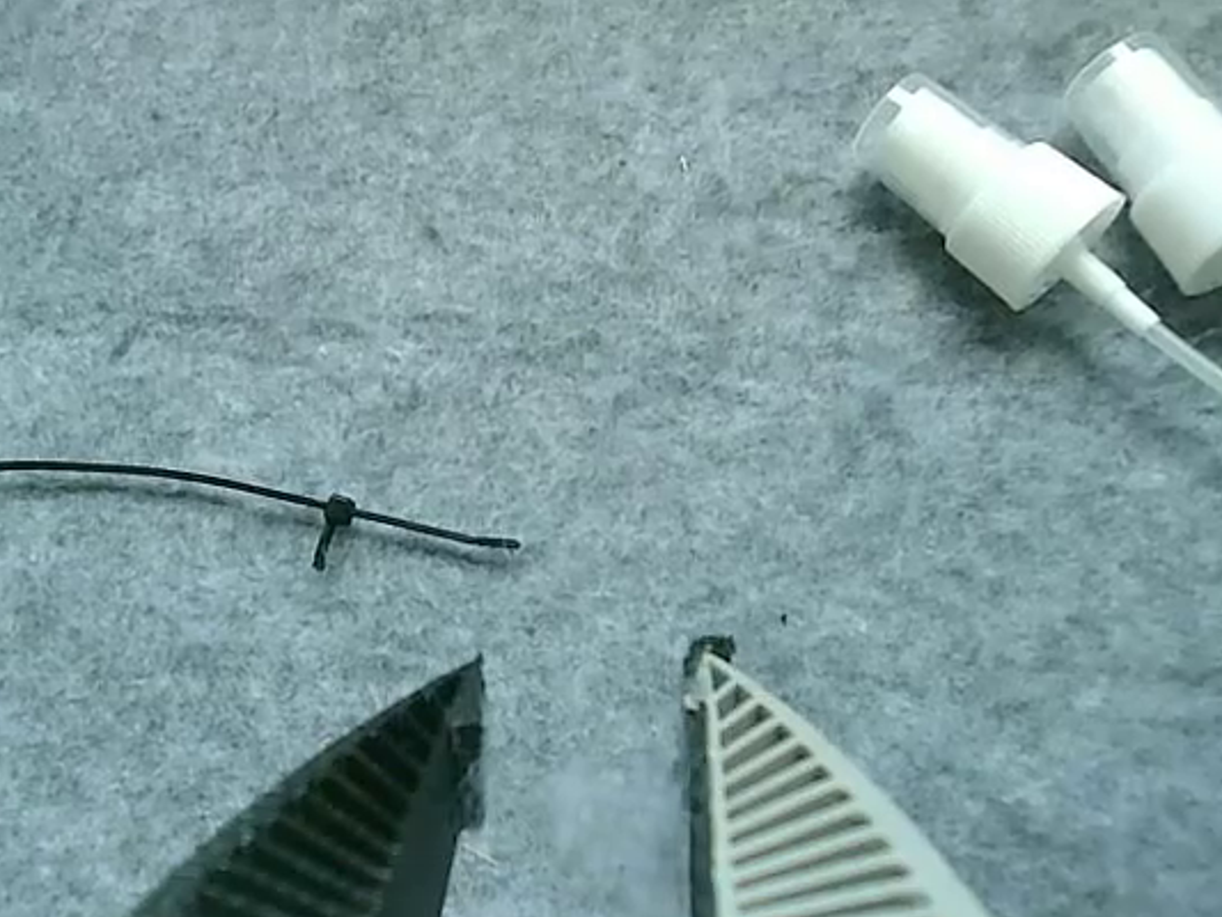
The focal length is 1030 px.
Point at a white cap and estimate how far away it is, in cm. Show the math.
Pixel: (1016, 212)
Endpoints: (871, 114), (1083, 262)
Size in pixels = sqrt((1083 - 871)^2 + (262 - 114)^2) = 259 px
Physical size: about 4.4 cm
Distance from the camera = focal length * physical size / size in pixels = 1030 * 4.4 / 259 = 17.5 cm
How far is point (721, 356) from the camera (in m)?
0.189
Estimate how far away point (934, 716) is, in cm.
16.9
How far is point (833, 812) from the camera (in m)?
0.098
